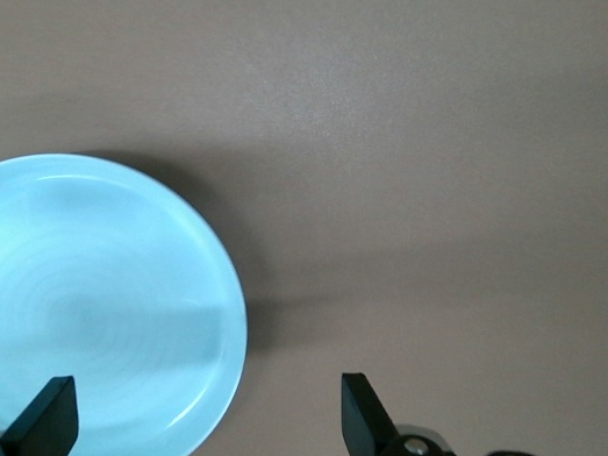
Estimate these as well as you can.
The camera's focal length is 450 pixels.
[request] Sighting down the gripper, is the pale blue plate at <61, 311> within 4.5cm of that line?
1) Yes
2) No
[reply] 2
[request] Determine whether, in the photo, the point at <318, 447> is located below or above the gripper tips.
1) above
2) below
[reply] 2
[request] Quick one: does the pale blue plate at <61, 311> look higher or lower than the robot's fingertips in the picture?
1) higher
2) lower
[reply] 1
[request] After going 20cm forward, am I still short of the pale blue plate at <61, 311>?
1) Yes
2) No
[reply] 2
